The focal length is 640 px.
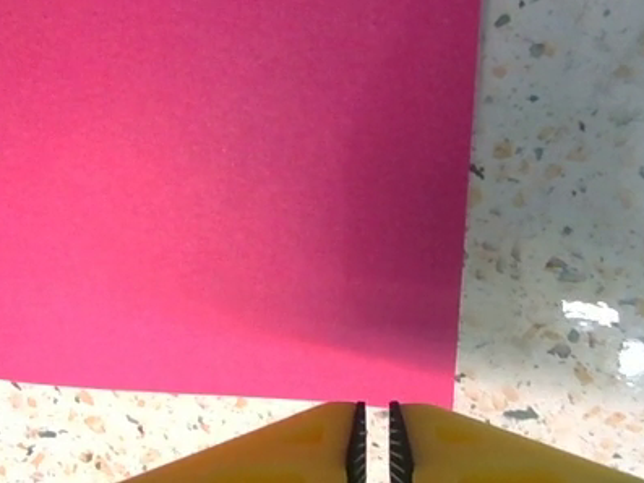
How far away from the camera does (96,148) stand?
0.11 m

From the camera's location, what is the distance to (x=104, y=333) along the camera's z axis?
0.411ft

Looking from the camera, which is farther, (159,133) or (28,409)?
(28,409)

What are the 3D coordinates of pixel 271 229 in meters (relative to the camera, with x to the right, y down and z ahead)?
(-0.008, -0.002, 0.109)

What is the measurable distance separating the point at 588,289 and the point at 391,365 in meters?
0.04

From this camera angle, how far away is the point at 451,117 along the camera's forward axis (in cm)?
9.4

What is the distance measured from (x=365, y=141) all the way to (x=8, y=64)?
62mm

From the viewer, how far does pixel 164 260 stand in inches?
4.56

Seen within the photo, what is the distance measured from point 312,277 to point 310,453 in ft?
0.13

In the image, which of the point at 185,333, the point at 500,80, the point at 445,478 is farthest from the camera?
the point at 185,333

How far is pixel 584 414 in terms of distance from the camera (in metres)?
0.11

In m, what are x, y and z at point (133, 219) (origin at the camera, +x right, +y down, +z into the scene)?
(-0.033, -0.004, 0.114)

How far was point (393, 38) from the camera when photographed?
92mm

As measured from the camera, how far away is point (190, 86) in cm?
10.2

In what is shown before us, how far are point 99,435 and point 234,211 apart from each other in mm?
61

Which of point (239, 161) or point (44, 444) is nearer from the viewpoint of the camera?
point (239, 161)

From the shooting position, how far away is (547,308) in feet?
0.34

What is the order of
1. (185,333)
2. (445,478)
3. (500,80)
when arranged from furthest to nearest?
(185,333) → (500,80) → (445,478)

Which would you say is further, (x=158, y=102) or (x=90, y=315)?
(x=90, y=315)

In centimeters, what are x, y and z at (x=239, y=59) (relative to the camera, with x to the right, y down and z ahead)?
(-1.3, -2.8, 9.8)

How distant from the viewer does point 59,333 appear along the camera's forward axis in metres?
0.13

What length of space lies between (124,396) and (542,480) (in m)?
0.09

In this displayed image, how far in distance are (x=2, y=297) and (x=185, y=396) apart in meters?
0.04
